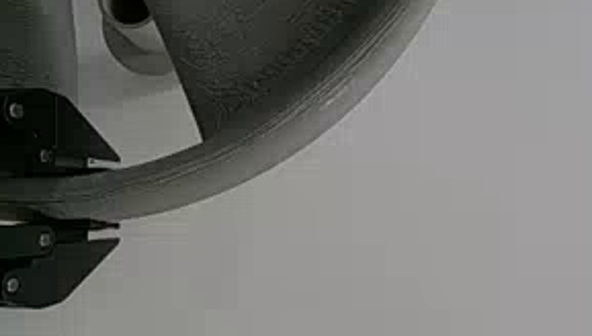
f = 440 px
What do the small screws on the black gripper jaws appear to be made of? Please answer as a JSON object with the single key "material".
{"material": "metal"}
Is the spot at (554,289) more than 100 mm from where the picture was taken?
Yes
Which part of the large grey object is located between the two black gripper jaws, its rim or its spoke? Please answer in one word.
Rim
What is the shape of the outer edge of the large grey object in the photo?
The outer edge is curved, forming part of a circle or oval.
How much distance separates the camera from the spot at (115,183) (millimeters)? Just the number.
121
